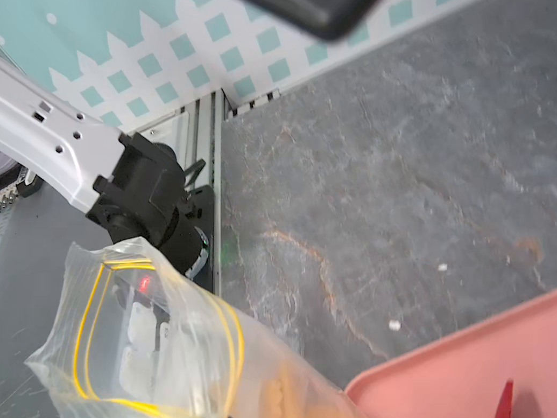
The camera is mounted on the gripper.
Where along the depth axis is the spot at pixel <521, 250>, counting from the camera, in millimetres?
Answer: roughly 306 millimetres
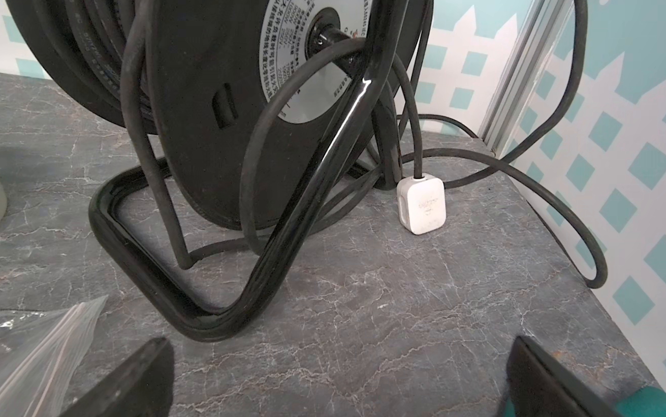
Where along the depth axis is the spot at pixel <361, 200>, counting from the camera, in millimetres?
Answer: roughly 335 millimetres
